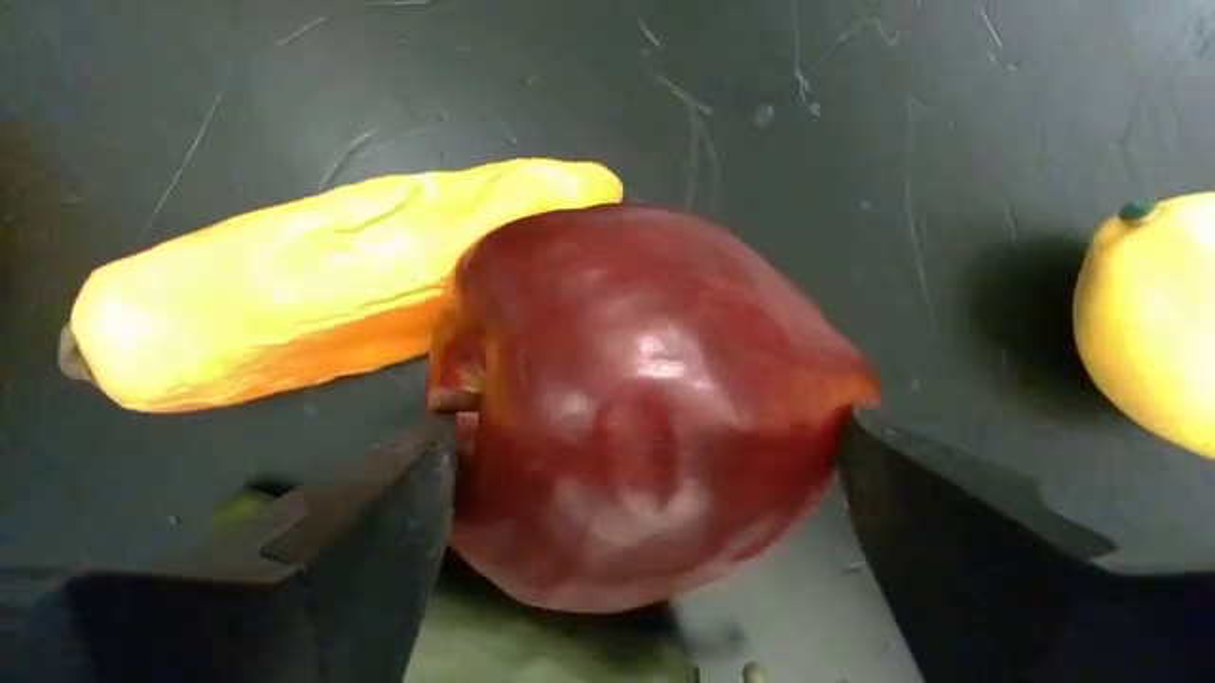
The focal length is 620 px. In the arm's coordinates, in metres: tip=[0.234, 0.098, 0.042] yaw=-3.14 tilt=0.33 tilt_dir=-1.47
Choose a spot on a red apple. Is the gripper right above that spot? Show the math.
Red apple: pixel (646, 410)
Where the gripper would land: (662, 442)
Gap right in the picture ≈ -0.003 m
Gap up in the picture ≈ 0.007 m
Picture right, in the arm's axes = (cos(yaw), sin(yaw)) = (cos(-3.14), sin(-3.14)) = (-1.000, -0.002)
Picture up, in the arm's axes = (-sin(yaw), cos(yaw)) = (0.002, -1.000)
Move = gap right · picture right + gap up · picture up = -0.003 · (-1.000, -0.002) + 0.007 · (0.002, -1.000) = (0.003, -0.007) m
Goal = tip + move = (0.234, 0.098) + (0.003, -0.007) = (0.237, 0.091) m
Length of the move = √(0.003² + (-0.007)²) = 0.008 m
Lined up (within 0.02 m)? 0.008 < 0.02, so yes
